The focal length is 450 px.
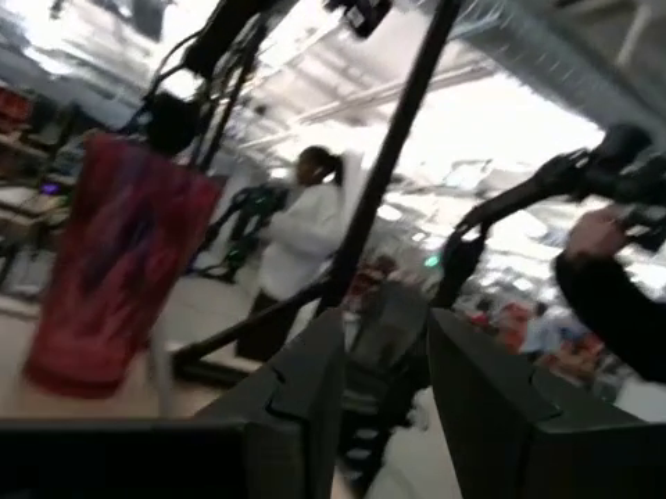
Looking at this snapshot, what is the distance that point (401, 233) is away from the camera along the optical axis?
188.59 inches

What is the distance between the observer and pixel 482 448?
7.3 cm

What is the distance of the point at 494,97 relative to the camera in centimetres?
408.7

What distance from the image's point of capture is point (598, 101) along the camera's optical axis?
3131mm

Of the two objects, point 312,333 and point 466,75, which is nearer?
point 312,333

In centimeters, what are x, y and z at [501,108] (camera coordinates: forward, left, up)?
(416.0, -158.8, 132.5)

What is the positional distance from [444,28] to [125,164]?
73.9 centimetres

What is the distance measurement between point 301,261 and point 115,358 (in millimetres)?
2245

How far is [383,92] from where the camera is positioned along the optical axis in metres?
4.849

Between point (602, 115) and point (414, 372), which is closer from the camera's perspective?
point (414, 372)

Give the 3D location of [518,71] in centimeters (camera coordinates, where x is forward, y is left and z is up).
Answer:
(314.4, -132.2, 127.2)

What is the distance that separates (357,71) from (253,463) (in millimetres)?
4964

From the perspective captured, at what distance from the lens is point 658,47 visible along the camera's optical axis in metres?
2.558

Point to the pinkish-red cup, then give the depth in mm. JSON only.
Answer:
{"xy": [115, 264], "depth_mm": 276}

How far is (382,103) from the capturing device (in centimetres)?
496.9

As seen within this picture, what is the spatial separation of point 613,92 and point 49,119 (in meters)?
4.958

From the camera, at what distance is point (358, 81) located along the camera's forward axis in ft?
16.083

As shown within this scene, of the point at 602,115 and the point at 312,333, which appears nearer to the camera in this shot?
the point at 312,333
